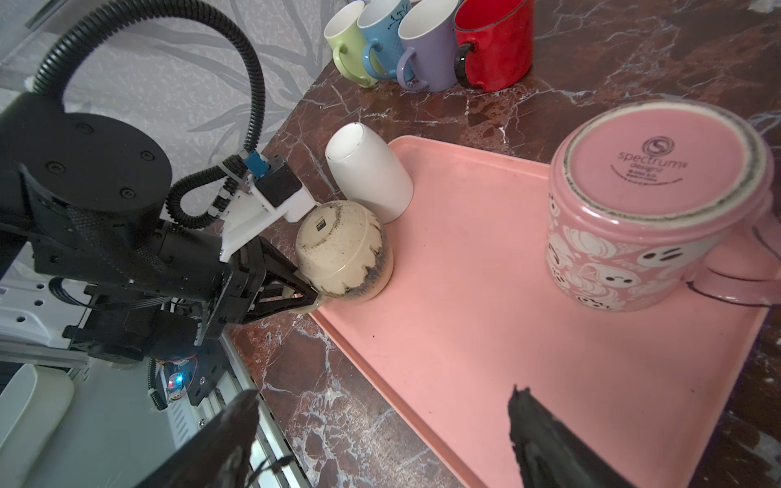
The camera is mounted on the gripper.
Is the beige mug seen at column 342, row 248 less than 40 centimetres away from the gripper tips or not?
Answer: Yes.
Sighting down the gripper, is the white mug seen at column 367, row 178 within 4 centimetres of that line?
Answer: Yes.
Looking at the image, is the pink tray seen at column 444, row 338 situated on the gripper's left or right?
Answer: Right.
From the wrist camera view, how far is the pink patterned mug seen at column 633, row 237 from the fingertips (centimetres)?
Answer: 14.0 centimetres.
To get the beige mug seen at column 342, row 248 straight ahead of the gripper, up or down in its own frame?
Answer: Down.
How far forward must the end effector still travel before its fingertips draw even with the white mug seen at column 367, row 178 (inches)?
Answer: 9.7 inches.
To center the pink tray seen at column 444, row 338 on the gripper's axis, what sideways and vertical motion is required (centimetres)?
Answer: Right 5.9 centimetres and down 10.6 centimetres.
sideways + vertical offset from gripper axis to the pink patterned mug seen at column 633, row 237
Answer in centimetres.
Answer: Right 12.2 centimetres and up 3.2 centimetres.
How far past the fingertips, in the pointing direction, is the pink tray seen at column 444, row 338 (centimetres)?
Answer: 13.9 centimetres.
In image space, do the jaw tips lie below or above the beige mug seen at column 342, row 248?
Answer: Below.
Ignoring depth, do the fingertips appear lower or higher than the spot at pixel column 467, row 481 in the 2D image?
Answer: Higher.
